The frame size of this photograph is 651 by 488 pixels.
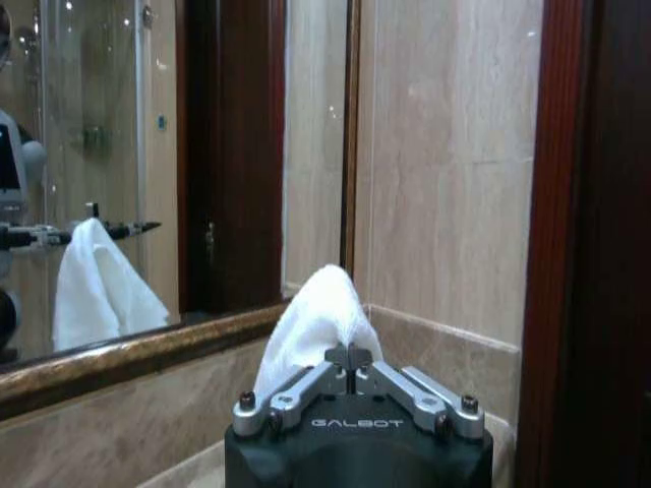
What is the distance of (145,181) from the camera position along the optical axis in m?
1.785

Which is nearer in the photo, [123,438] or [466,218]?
[123,438]

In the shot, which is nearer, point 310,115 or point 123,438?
point 123,438

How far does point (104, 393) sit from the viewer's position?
0.443 metres

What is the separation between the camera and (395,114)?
836 millimetres

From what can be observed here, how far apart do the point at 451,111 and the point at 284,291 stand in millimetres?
622

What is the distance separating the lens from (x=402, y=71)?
824 mm

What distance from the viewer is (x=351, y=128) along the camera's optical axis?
2.523 ft

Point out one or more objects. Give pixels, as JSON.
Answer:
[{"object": "towel", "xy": [317, 316]}]

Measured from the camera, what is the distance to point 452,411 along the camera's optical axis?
12.1cm

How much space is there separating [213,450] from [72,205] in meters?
2.222

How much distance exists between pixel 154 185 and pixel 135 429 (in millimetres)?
1501

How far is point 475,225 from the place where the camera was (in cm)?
70.9

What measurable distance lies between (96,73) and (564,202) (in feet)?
7.775

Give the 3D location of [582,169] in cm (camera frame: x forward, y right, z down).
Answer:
(58.5, 45.3, -10.2)

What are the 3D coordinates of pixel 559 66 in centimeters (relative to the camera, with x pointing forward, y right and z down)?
(58.4, 41.1, -23.9)

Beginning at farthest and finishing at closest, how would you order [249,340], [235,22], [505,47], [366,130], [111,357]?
1. [235,22]
2. [366,130]
3. [505,47]
4. [249,340]
5. [111,357]

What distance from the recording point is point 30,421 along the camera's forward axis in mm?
389
